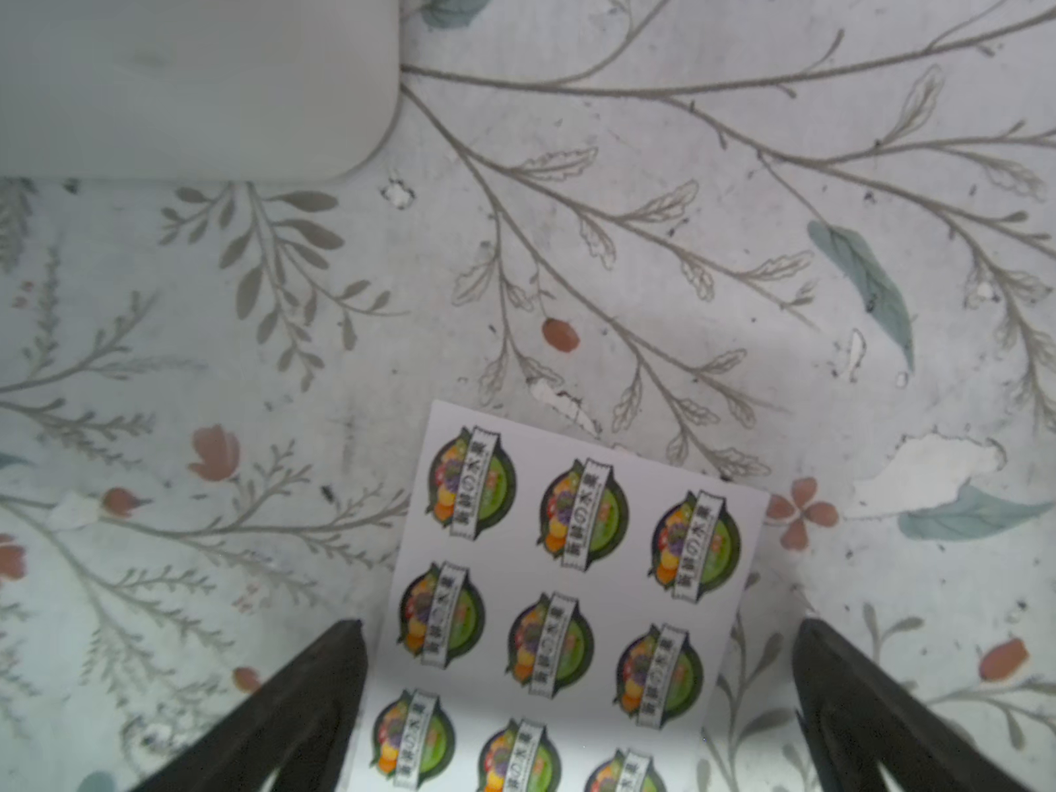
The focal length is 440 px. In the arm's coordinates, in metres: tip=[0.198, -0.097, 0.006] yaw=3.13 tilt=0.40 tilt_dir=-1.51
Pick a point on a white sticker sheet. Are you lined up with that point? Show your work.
White sticker sheet: pixel (574, 562)
Spot straight below the gripper: (590, 639)
Gap right in the picture ≈ -0.003 m
Gap up in the picture ≈ 0.016 m
Picture right, in the arm's axes = (cos(yaw), sin(yaw)) = (cos(3.13), sin(3.13)) = (-1.000, 0.012)
Picture up, in the arm's axes = (-sin(yaw), cos(yaw)) = (-0.012, -1.000)
Move = gap right * picture right + gap up * picture up = -0.003 * (-1.000, 0.012) + 0.016 * (-0.012, -1.000) = (0.003, -0.016) m
Goal = tip + move = (0.198, -0.097) + (0.003, -0.016) = (0.201, -0.113) m
Distance to move = sqrt(0.003^2 + (-0.016)^2) = 0.016 m
Lined up (within 0.02 m)? 0.016 < 0.02, so yes
